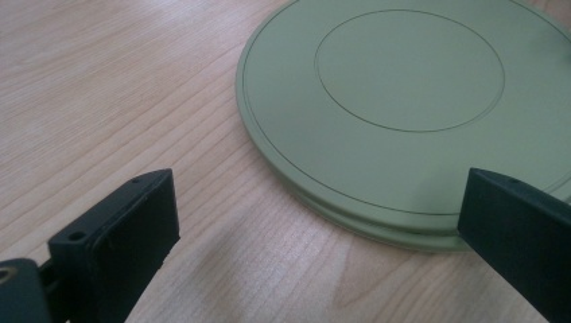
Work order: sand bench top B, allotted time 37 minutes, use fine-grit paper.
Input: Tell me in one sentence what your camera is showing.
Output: A flat, round, dull green object rests on a light wood-grain surface, with two black gripper fingers at the lower edges of the view.
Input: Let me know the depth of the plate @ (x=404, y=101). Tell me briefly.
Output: Estimated at 11 cm.
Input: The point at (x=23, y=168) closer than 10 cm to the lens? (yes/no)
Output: No
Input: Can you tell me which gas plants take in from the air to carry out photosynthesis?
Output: Plants take in carbon dioxide for photosynthesis.
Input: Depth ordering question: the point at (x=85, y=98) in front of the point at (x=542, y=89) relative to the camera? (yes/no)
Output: No
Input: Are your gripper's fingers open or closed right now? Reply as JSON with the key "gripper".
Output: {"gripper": "open"}
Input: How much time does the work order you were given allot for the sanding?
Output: The work order allots 37 minutes for the sanding.
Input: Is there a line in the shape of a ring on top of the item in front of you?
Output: Yes, there is.
